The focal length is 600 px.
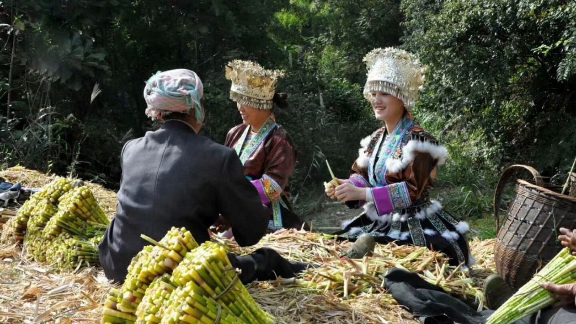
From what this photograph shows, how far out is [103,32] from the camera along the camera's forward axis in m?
8.94

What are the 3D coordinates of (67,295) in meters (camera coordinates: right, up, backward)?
(-1.08, -0.66, -2.94)

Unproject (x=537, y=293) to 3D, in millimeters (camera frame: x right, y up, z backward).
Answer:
(1149, -604, -2752)

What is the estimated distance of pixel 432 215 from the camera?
4.00 meters

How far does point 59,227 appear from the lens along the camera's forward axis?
141 inches

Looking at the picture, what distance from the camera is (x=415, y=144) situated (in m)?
3.87

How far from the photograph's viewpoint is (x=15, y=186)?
5000 mm

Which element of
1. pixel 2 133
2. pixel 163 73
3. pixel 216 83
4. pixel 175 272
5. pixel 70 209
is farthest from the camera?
pixel 216 83

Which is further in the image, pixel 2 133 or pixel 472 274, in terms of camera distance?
pixel 2 133

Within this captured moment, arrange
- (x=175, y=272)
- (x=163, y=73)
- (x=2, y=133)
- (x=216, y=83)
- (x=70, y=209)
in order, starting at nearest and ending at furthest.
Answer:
1. (x=175, y=272)
2. (x=163, y=73)
3. (x=70, y=209)
4. (x=2, y=133)
5. (x=216, y=83)

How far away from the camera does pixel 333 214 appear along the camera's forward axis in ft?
29.6

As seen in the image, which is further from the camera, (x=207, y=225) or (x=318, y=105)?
(x=318, y=105)

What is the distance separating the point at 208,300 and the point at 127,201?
2.92ft

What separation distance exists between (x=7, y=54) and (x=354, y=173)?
594 centimetres

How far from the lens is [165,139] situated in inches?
111

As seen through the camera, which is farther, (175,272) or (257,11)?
(257,11)

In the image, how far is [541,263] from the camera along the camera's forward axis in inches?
125

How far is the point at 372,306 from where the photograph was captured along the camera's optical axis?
2.82 metres

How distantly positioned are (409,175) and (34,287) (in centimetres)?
231

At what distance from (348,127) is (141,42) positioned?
404cm

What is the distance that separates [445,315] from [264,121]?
233cm

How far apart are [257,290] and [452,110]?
6.83 meters

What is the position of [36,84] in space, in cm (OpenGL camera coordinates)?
(-351, 108, -836)
